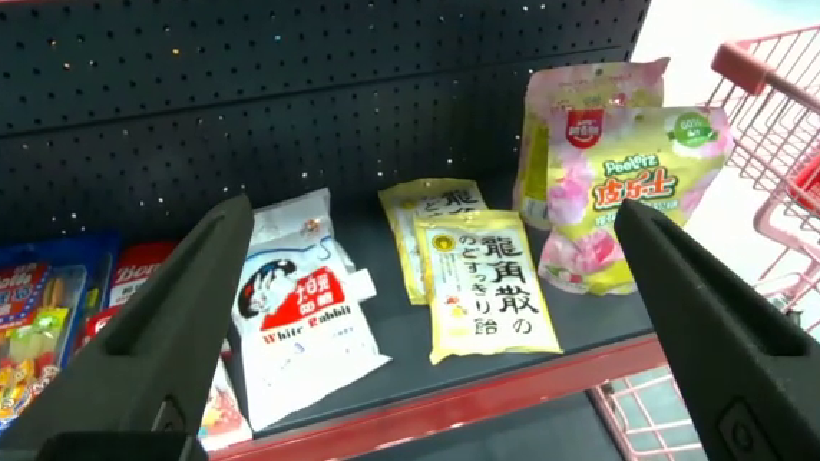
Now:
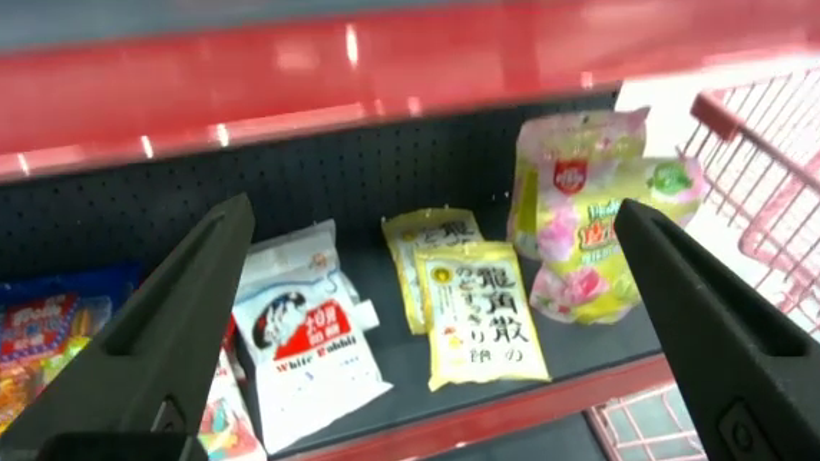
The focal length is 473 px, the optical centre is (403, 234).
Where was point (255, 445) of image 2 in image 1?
[240, 422]
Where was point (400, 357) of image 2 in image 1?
[399, 327]
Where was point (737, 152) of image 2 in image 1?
[765, 107]
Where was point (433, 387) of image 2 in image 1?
[435, 360]
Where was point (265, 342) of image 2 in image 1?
[252, 312]
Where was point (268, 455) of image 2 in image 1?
[254, 433]
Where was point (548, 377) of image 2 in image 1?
[559, 349]
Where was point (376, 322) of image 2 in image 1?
[372, 292]
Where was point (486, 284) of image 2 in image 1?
[491, 252]
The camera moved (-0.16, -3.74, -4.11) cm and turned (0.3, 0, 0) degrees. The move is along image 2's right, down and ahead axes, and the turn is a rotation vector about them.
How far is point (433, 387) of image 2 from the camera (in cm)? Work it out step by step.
Same point in image 1: (435, 360)
Lens distortion: small
Corrected for the turn = (435, 360) rotated by (-0.3, 0, 0) degrees = (435, 363)
Disparity in y = 363 - 387 = -24 px
Pixels from centre = 363 - 234 = 129 px
Depth = (focal length * move down - pixels from centre * move ahead) / disparity = (473 * (-3.74) - 129 * (-4.11)) / (-24) = (-1769.02 - (-530.19)) / (-24) = -1238.83 / (-24) = 51.6 cm
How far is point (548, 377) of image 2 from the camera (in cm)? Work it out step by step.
Same point in image 1: (559, 349)
Lens distortion: small
Corrected for the turn = (559, 349) rotated by (-0.3, 0, 0) degrees = (559, 352)
Disparity in y = 352 - 377 = -25 px
Pixels from centre = 352 - 234 = 118 px
Depth = (focal length * move down - pixels from centre * move ahead) / disparity = (473 * (-3.74) - 118 * (-4.11)) / (-25) = (-1769.02 - (-484.98)) / (-25) = -1284.04 / (-25) = 51.4 cm
